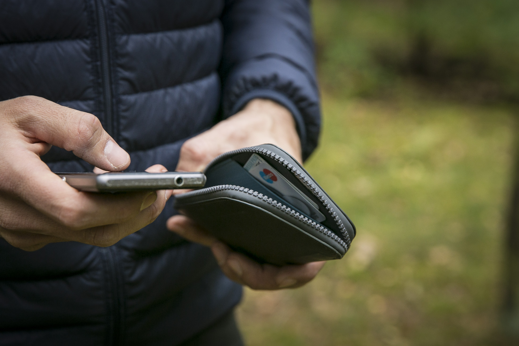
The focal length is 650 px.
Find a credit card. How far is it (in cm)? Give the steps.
Position in the image: (283, 186)
Edge pixels: (248, 160), (323, 220)
Size in the image = sqrt((323 - 248)**2 + (220 - 160)**2) = 96 px
Real size ~ 8.2 cm
Distance = focal length * real size / size in the image = 650 * 8.2 / 96 = 55.5 cm
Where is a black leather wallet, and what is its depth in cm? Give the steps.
Position in the image: (268, 208)
Edge pixels: (178, 195), (351, 240)
Size in the image = sqrt((351 - 178)**2 + (240 - 195)**2) = 179 px
Real size ~ 15.1 cm
Distance = focal length * real size / size in the image = 650 * 15.1 / 179 = 54.8 cm
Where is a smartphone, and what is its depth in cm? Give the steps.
Position in the image: (133, 181)
Edge pixels: (64, 181), (205, 180)
Size in the image = sqrt((205 - 64)**2 + (181 - 180)**2) = 141 px
Real size ~ 9.6 cm
Distance = focal length * real size / size in the image = 650 * 9.6 / 141 = 44.3 cm
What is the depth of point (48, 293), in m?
0.62
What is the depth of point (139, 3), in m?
0.60
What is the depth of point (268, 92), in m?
0.72
